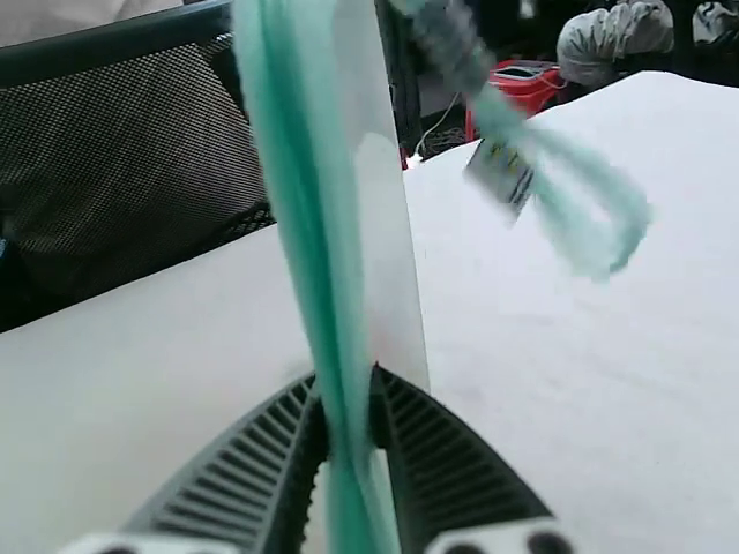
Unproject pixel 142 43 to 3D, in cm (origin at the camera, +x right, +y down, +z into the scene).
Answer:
(-20.6, -21.4, 47.3)

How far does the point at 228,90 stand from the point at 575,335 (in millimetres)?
432

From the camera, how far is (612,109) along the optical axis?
52.5 centimetres

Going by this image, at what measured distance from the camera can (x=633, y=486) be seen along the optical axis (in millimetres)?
242

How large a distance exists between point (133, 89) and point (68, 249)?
0.185 metres

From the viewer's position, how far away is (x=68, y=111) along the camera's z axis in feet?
1.546

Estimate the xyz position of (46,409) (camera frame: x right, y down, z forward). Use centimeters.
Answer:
(-23.7, 9.4, 38.2)

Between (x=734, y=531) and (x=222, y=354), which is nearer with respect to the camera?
(x=734, y=531)

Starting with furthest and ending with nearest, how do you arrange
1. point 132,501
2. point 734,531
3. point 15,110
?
point 15,110 > point 132,501 > point 734,531

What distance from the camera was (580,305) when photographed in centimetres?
33.5

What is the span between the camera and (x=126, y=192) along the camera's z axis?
21.38 inches

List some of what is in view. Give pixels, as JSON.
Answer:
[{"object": "teal zipper strip", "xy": [295, 173]}]

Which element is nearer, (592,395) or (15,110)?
(592,395)

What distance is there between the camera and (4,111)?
44.8cm

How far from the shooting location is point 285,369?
0.352m

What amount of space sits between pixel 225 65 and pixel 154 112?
0.087m

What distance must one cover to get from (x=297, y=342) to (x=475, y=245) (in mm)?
156

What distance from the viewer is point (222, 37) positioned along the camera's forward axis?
51.0 cm
